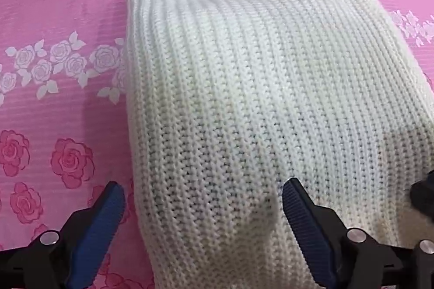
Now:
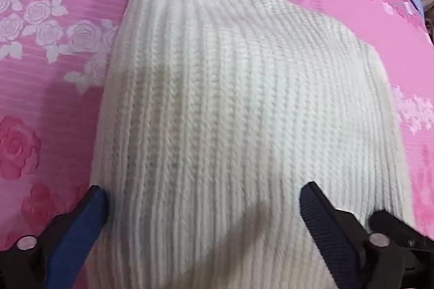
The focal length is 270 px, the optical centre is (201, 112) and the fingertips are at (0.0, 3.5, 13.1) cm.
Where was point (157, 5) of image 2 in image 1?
[143, 11]
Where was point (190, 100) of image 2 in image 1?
[185, 81]
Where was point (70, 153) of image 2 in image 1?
[118, 153]
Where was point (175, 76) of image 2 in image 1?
[169, 65]
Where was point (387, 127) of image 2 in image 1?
[396, 57]
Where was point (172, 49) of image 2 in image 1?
[161, 41]
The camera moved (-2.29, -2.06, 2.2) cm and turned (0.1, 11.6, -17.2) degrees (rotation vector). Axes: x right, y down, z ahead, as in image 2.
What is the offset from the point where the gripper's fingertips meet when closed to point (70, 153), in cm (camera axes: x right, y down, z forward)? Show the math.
In image 1: (118, 153)
Lens distortion: too large to triangulate
Estimated depth ≈ 15.4 cm
Right of the camera ≈ -8.2 cm
Down from the camera ≈ 2.6 cm
From the fingertips = (right, down, depth) - fingertips = (-8.2, 2.6, 15.4) - (0.0, 3.5, 13.1) = (-8.2, -0.9, 2.3) cm
Would the fingertips close on that exact spot? no
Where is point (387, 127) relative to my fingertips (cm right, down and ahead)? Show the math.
In image 1: (396, 57)
Lens distortion: too large to triangulate
Estimated depth ≈ 17.6 cm
Right of the camera ≈ 14.6 cm
Down from the camera ≈ 1.2 cm
From the fingertips = (right, down, depth) - fingertips = (14.6, 1.2, 17.6) - (0.0, 3.5, 13.1) = (14.6, -2.3, 4.5) cm
Would the fingertips close on that exact spot? no
